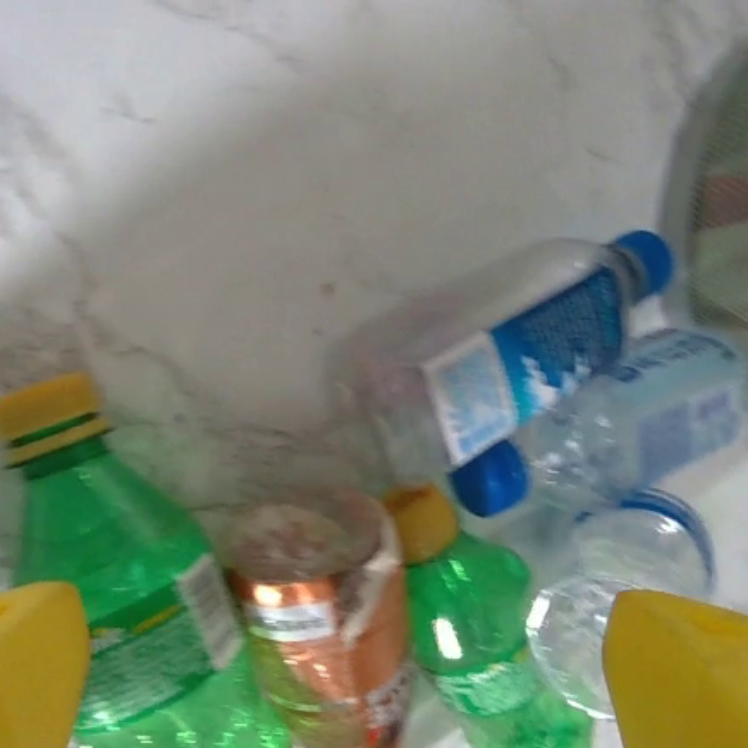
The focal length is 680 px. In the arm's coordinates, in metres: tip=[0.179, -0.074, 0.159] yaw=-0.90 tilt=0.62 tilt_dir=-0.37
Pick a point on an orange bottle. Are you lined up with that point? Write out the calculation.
Orange bottle: pixel (315, 645)
Going straight down, the gripper lands at: (109, 412)
Error right in the picture ≈ 0.045 m
Error up in the picture ≈ -0.069 m
Picture right, in the arm's axes = (cos(yaw), sin(yaw)) = (cos(-0.90), sin(-0.90)) = (0.622, -0.783)
Picture up, in the arm's axes = (-sin(yaw), cos(yaw)) = (0.783, 0.622)
Move = error right × picture right + error up × picture up = 0.045 × (0.622, -0.783) + (-0.069) × (0.783, 0.622) = (-0.026, -0.078) m
Goal = tip + move = (0.179, -0.074) + (-0.026, -0.078) = (0.153, -0.152) m
Distance to move = √((-0.026)² + (-0.078)²) = 0.082 m
Lined up (within 0.02 m)? 0.082 ≥ 0.02, so no
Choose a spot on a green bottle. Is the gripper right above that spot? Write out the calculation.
Green bottle: pixel (143, 637)
Going straight down, the gripper lands at: (109, 412)
Error right in the picture ≈ -0.007 m (measured parallel to the ground, though from here the point appears right of the landing spot)
Error up in the picture ≈ -0.052 m
Picture right, in the arm's axes = (cos(yaw), sin(yaw)) = (cos(-0.90), sin(-0.90)) = (0.622, -0.783)
Picture up, in the arm's axes = (-sin(yaw), cos(yaw)) = (0.783, 0.622)
Move = error right × picture right + error up × picture up = -0.007 × (0.622, -0.783) + (-0.052) × (0.783, 0.622) = (-0.045, -0.027) m
Goal = tip + move = (0.179, -0.074) + (-0.045, -0.027) = (0.134, -0.101) m
Distance to move = √((-0.045)² + (-0.027)²) = 0.052 m
Lined up (within 0.02 m)? 0.052 ≥ 0.02, so no
